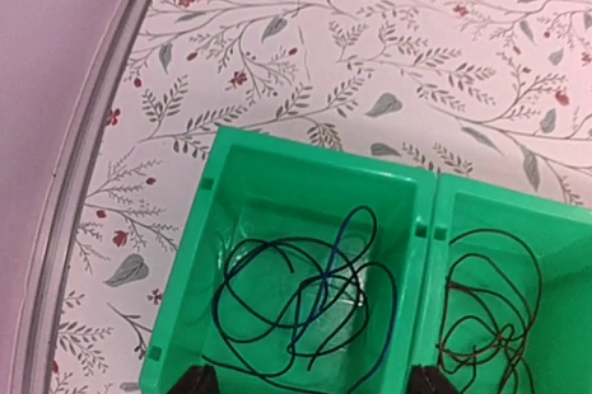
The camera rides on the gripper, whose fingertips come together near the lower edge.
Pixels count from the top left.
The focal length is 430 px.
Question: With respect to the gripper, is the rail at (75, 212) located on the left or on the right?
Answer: left

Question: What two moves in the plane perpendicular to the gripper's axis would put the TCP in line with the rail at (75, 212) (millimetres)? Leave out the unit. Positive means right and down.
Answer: -180, 71

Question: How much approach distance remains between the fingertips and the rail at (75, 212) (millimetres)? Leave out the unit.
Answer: 188

